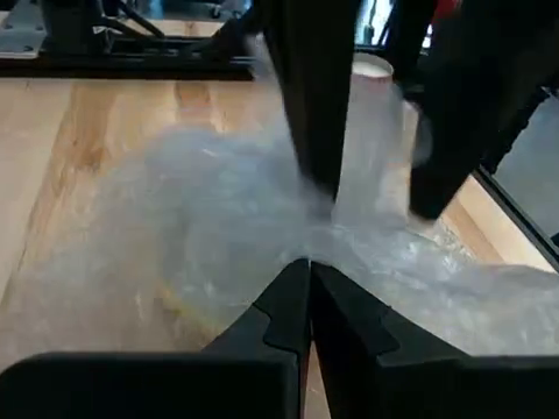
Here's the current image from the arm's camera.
What's the z-distance of the surface at 278,328 from the camera? No need to be exact. Write numbers in words.
Answer:
Seven centimetres.
Would you say the surface at 79,157 lies more than 10 centimetres from where the camera is?
Answer:
Yep.
What depth does the camera see the surface at 139,105 at? No need to be exact. Write numbers in words.
Answer:
Thirty-two centimetres.
